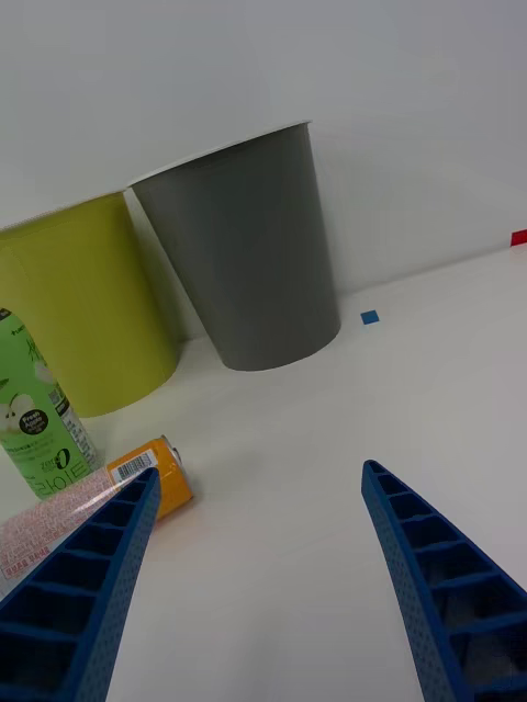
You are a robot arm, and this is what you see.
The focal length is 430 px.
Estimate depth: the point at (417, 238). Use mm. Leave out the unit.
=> 590
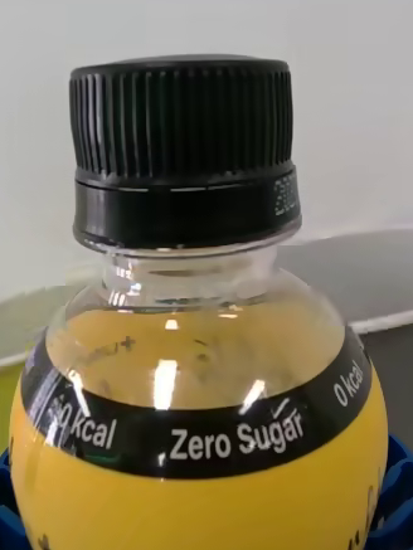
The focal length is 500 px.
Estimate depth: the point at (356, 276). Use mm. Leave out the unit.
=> 360
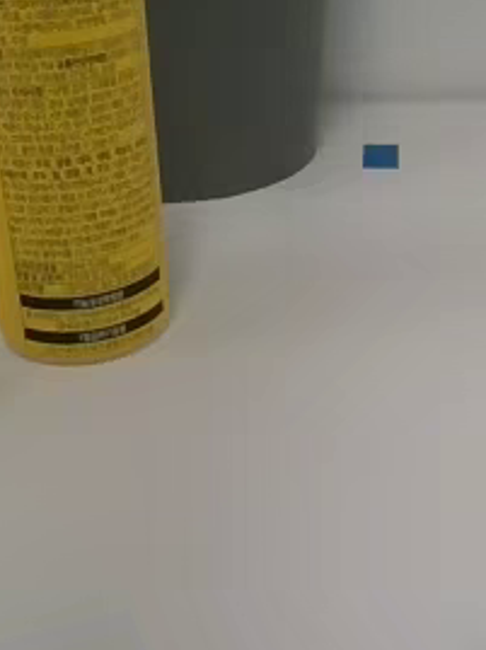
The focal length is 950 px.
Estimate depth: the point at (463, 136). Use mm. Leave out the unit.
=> 537
